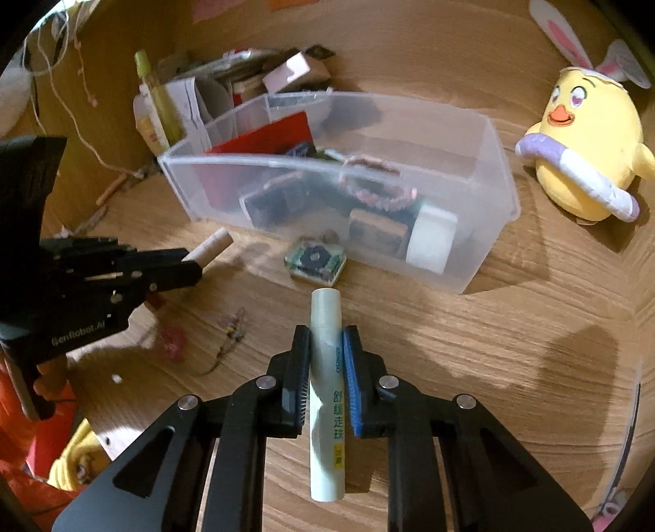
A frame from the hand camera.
- Say the depth of the small red wrapper at (172, 339).
1. 9.7 inches 2. 6.0 inches 3. 15.8 inches 4. 25.8 inches
- 2. 6.0 inches
- I'd like to know the distance between the thin trinket at (229, 331) and the small green square packet at (315, 262).
1. 1.5 inches 2. 2.8 inches
- 2. 2.8 inches
- Give your best guess for how wide the small green square packet at (315, 262) is.
1. 1.0 inches 2. 1.6 inches 3. 0.6 inches
- 2. 1.6 inches
- distance camera the thin trinket at (229, 331)
1. 6.0 inches 2. 9.7 inches
- 1. 6.0 inches
- depth from camera for the pale green tube at (328, 368)
1. 1.9 inches 2. 4.2 inches
- 2. 4.2 inches
- At what distance from the camera does the small green square packet at (315, 262) appear?
1. 0.8 inches 2. 1.6 inches 3. 6.4 inches 4. 3.2 inches
- 3. 6.4 inches
- Give an estimate of the distance between the small red wrapper at (172, 339) and the pale green tube at (328, 368).
1. 14.0 inches 2. 8.0 inches 3. 4.6 inches 4. 2.6 inches
- 3. 4.6 inches
